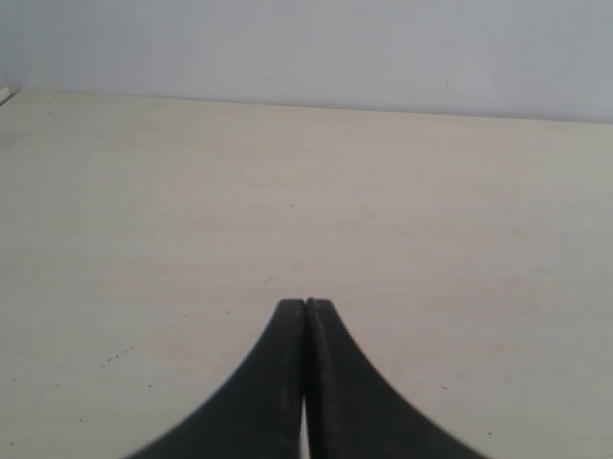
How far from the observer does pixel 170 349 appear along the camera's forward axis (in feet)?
1.059

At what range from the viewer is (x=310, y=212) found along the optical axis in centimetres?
46.1

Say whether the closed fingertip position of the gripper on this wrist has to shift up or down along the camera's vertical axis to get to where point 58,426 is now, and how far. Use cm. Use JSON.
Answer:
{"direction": "down", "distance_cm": 9.5}

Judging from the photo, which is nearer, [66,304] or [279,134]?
[66,304]

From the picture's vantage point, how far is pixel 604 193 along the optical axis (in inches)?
20.67

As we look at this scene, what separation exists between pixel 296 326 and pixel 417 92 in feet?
2.020

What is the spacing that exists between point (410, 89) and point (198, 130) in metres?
0.297

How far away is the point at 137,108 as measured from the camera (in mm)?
633

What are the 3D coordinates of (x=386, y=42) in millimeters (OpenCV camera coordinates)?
(106, -216, 618)

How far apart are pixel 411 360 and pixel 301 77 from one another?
1.427 feet

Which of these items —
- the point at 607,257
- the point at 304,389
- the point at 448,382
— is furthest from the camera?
the point at 607,257

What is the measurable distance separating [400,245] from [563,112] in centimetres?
41.8

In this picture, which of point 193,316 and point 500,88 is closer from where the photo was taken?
point 193,316

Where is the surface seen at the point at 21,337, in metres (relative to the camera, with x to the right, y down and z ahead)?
(-0.193, 0.088, 0.325)

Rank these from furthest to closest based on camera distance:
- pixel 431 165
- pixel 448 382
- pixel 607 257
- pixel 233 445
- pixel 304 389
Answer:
pixel 431 165 → pixel 607 257 → pixel 448 382 → pixel 304 389 → pixel 233 445

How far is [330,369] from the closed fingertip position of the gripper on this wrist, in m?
0.037

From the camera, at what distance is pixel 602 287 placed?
1.310 feet

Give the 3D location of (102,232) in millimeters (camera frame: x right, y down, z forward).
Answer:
(-178, 22, 418)

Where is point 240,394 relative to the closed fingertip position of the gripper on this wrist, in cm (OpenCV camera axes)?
(-1.2, -0.2, -4.5)

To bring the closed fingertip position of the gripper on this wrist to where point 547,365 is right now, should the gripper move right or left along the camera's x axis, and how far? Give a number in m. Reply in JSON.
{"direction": "right", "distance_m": 0.167}

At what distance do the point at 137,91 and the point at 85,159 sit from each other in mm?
178

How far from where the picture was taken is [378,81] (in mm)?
652

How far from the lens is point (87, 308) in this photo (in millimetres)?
348

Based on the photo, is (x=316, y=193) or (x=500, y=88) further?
(x=500, y=88)

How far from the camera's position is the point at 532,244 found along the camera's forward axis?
44.1 centimetres

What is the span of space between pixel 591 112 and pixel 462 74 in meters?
0.205

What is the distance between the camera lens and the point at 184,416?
28.5 centimetres
